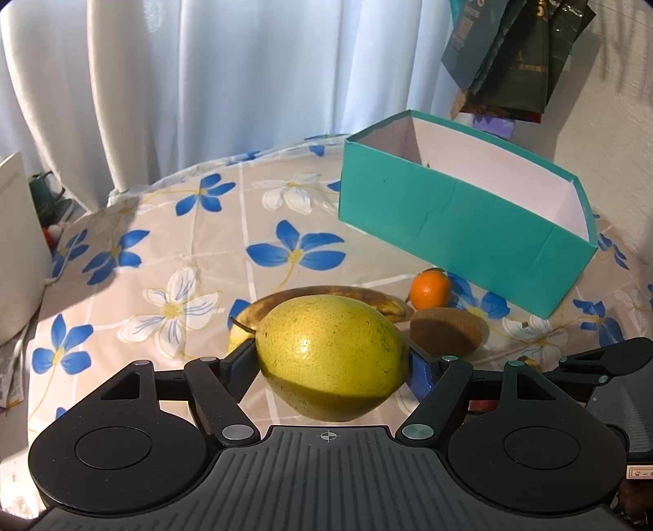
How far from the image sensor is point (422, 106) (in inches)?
25.50

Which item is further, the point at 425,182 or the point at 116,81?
the point at 116,81

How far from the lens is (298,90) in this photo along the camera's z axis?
0.528 metres

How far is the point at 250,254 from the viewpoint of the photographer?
1.118ft

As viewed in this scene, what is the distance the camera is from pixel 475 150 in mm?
415

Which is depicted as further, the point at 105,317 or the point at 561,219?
the point at 561,219

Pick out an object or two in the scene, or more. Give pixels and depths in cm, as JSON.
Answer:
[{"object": "flowered tablecloth", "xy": [163, 261], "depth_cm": 33.0}, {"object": "yellow-green pear", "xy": [330, 360], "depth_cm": 10.5}]

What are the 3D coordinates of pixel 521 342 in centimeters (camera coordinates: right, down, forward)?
(20.1, 7.5, 26.3)

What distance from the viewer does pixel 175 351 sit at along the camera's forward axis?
0.822 feet

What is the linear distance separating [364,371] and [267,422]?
0.148 meters

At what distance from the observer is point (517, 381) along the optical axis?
3.25 inches

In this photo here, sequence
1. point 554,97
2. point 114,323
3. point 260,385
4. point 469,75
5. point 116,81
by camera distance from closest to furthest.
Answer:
1. point 260,385
2. point 114,323
3. point 116,81
4. point 469,75
5. point 554,97

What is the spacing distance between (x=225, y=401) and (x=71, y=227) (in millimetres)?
514

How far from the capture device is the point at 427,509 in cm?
3.9

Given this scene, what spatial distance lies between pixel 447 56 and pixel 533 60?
203 millimetres

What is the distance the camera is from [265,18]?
15.27 inches

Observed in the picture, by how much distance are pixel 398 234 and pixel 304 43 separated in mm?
416

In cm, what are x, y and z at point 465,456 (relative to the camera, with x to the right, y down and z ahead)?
(2.9, 3.9, 5.0)
